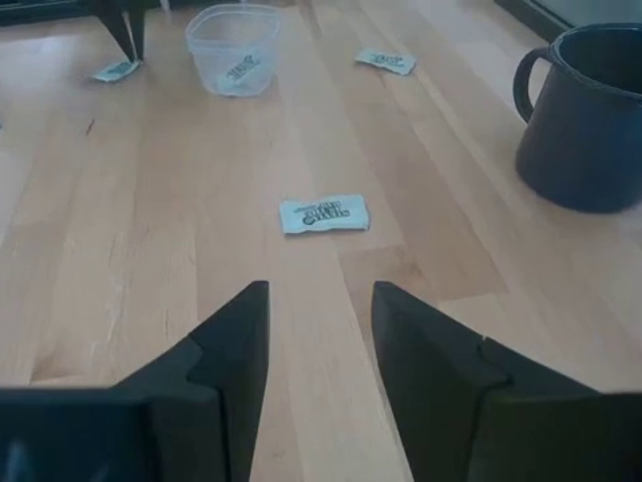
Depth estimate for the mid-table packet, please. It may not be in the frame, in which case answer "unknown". 31.3 centimeters
